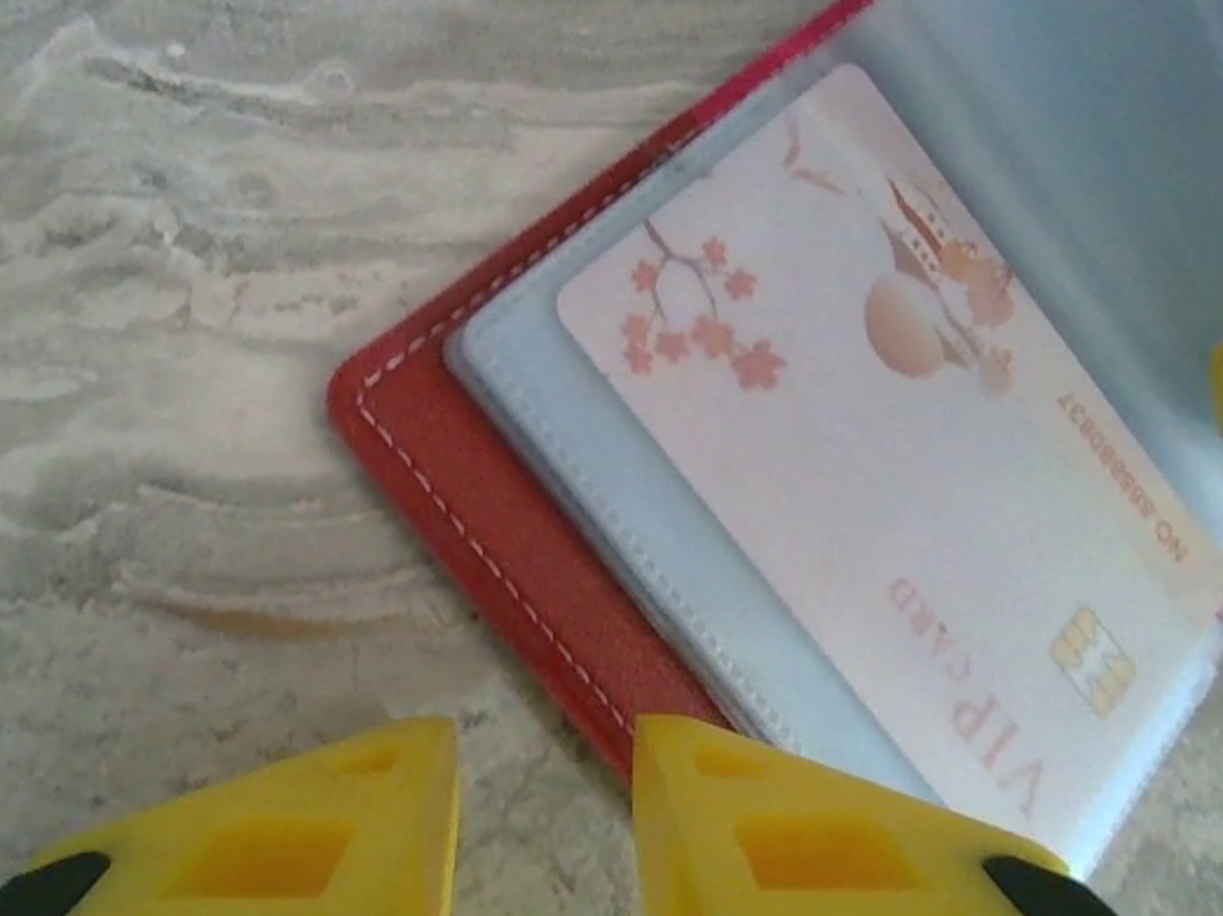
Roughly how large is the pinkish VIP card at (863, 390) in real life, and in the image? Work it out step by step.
Real size: about 8.5 cm
Edge pixels: (698, 180), (1137, 738)
Size in the image = sqrt((1137 - 698)^2 + (738 - 180)^2) = 710 px
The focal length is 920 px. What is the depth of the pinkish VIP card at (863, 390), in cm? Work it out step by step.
Depth = focal length * real size / size in the image = 920 * 8.5 / 710 = 11.0 cm
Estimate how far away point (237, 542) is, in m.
0.093
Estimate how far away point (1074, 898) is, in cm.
5.7
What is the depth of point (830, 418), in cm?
10.4
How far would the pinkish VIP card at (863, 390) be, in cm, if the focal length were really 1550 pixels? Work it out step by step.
Depth = focal length * real size / size in the image = 1550 * 8.5 / 710 = 18.6 cm
